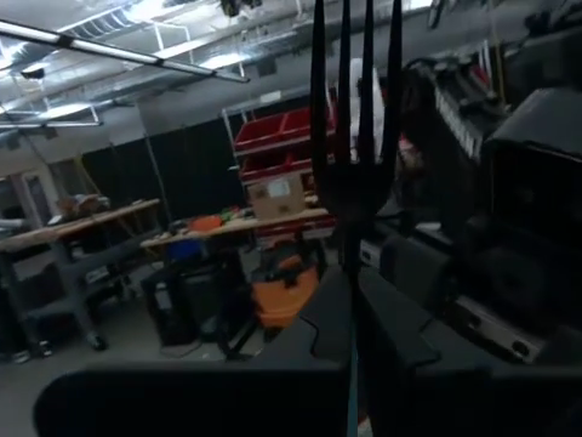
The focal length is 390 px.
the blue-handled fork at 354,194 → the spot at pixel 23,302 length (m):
3.9
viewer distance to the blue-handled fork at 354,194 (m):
0.1
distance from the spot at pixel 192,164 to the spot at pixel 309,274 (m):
2.5
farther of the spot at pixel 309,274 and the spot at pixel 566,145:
spot at pixel 309,274
